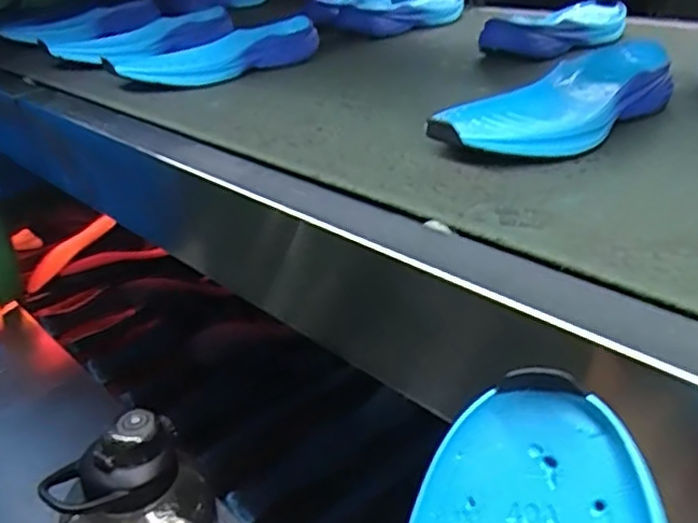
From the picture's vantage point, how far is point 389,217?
415mm

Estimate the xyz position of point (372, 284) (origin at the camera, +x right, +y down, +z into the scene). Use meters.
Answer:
(0.024, 0.024, 0.710)

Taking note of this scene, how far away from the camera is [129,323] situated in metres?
1.169

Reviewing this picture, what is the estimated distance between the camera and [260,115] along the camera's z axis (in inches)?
25.05

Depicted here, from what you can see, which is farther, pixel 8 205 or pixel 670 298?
pixel 8 205

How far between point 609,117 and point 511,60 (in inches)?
13.54

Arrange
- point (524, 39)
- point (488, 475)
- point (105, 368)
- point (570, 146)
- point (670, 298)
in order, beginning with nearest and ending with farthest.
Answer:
1. point (488, 475)
2. point (670, 298)
3. point (570, 146)
4. point (524, 39)
5. point (105, 368)

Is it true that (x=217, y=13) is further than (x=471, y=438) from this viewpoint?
Yes

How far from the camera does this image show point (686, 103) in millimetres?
640

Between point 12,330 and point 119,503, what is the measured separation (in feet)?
2.508

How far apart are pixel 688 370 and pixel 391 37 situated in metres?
0.833

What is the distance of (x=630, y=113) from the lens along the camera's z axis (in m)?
0.588

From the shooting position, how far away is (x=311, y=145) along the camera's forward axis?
57.4cm

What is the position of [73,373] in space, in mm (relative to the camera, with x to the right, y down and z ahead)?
(-427, 175, 1037)

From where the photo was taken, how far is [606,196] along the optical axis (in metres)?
0.447

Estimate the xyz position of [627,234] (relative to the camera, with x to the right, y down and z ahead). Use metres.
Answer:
(0.162, -0.016, 0.395)

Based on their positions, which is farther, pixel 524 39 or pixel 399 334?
pixel 524 39

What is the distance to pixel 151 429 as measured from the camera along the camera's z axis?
0.547 meters

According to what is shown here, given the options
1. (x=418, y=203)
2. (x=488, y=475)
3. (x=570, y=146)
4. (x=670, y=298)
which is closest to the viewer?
(x=488, y=475)

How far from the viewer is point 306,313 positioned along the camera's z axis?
71.9 centimetres

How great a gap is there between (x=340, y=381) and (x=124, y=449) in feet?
1.530

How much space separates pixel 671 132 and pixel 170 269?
841 mm

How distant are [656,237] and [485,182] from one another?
0.123 meters
